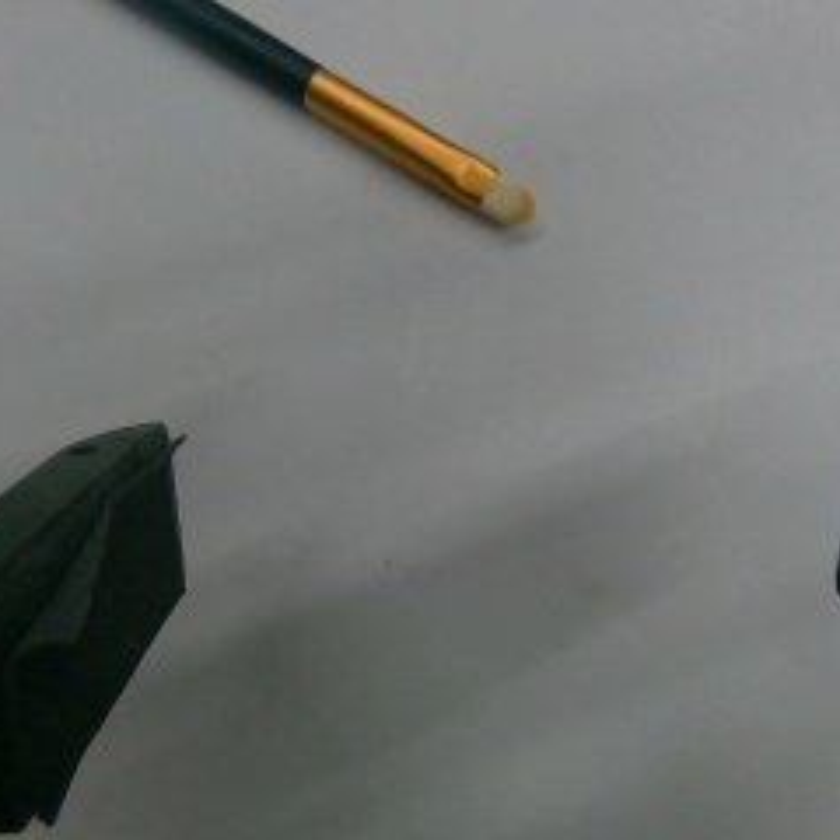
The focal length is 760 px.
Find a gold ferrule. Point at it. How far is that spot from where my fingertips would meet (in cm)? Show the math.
Where the fingertips would meet: at (503, 471), depth ≈ 11.4 cm
Gold ferrule: at (383, 131), depth ≈ 13.0 cm
Ahead = object depth - fingertip depth = 13.0 - 11.4 = 1.6 cm
Right of the fingertips ≈ -1.9 cm
Down from the fingertips ≈ -5.7 cm
Total distance = √(ahead² + right² + down²) = √(1.6² + (-1.9)² + (-5.7)²) = 6.2 cm
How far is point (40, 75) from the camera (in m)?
0.131
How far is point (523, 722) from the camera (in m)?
0.118
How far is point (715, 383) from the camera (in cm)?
13.3
